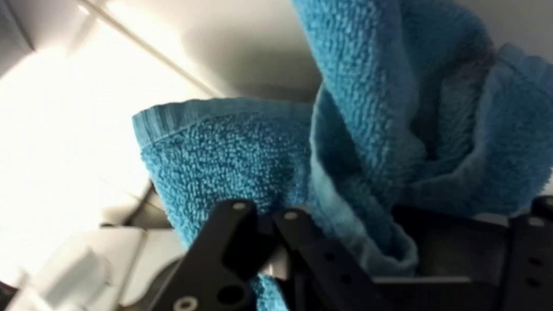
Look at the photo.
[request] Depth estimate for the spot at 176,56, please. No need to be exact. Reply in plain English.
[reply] The spot at 176,56 is at a depth of 21 cm.
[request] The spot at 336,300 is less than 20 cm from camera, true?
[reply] Yes.
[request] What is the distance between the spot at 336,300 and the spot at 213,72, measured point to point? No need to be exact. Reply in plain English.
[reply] The spot at 336,300 and the spot at 213,72 sit about 16 cm from each other.
